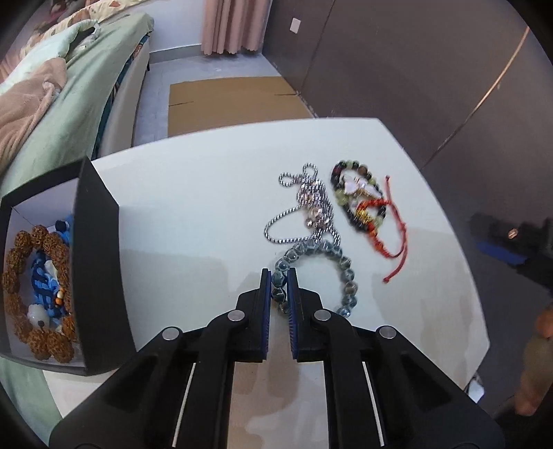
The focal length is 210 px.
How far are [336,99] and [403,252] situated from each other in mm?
848

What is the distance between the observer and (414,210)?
0.20 m

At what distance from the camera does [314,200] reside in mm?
175

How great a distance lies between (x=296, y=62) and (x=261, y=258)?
1.23 meters

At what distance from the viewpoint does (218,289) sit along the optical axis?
0.426 feet

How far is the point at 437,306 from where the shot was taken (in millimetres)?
154

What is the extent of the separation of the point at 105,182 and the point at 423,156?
2.368ft

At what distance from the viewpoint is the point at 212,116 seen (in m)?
0.84

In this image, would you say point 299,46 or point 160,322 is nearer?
point 160,322

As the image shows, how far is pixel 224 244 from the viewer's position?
5.69 inches

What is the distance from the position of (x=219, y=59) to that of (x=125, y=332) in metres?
1.63

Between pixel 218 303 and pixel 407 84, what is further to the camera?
pixel 407 84

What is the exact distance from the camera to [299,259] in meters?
0.15

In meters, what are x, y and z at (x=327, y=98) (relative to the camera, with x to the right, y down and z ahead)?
(0.234, -0.566, 0.845)

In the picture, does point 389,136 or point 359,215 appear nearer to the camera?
point 359,215

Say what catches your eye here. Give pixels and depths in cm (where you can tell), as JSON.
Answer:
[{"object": "dark wall", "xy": [415, 69], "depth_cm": 41.2}, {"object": "white table", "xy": [194, 193], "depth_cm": 15.6}, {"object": "brown bead bracelet", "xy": [21, 273]}, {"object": "silver chain", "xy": [313, 204]}, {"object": "red cord bracelet", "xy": [391, 235]}, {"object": "black box", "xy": [99, 263], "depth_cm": 8.7}]

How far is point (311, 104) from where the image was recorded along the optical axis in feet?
3.17

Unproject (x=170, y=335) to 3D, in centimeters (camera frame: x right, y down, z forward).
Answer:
(-3.9, 4.2, 6.3)
